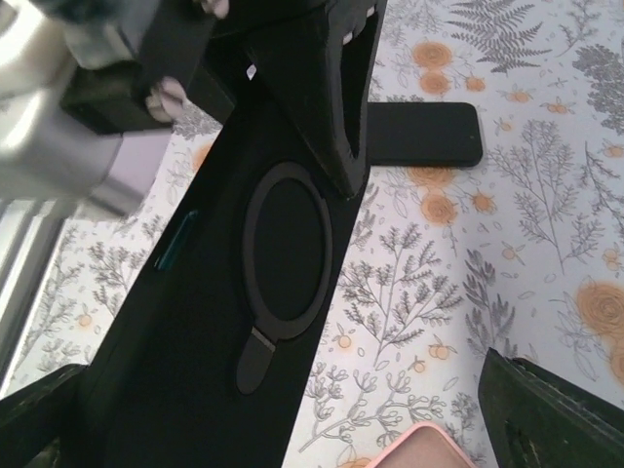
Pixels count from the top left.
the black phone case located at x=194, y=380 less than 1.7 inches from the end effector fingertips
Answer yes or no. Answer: Yes
